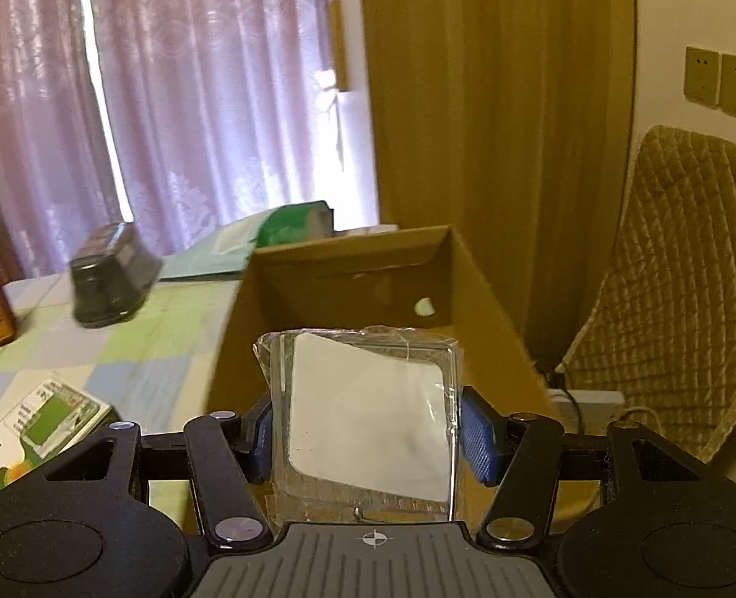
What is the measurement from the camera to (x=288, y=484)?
116mm

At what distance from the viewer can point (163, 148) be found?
142.3cm

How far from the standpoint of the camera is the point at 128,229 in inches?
25.95

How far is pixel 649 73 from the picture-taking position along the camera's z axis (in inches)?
25.17

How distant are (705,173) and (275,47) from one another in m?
1.252

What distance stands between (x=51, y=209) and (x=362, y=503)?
70.76 inches

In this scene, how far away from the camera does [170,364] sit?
1.689ft

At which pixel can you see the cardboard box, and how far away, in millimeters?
(369,284), 487 millimeters

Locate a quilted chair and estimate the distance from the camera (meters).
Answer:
(710, 290), 0.526 meters

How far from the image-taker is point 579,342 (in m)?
0.866

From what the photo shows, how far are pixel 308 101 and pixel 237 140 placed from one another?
0.899 ft

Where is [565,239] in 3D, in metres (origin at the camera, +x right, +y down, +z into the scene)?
(0.388, -0.115, 0.852)

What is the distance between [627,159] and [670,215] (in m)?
0.217

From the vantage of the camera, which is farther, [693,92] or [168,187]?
[168,187]

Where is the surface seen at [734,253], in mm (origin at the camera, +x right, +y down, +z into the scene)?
(491, -57, 478)

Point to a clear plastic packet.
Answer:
[369, 414]

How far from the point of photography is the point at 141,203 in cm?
149.5

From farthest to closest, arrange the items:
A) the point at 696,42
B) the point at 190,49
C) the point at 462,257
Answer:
the point at 190,49 → the point at 696,42 → the point at 462,257

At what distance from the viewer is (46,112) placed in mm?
1242

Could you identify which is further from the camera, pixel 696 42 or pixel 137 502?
pixel 696 42
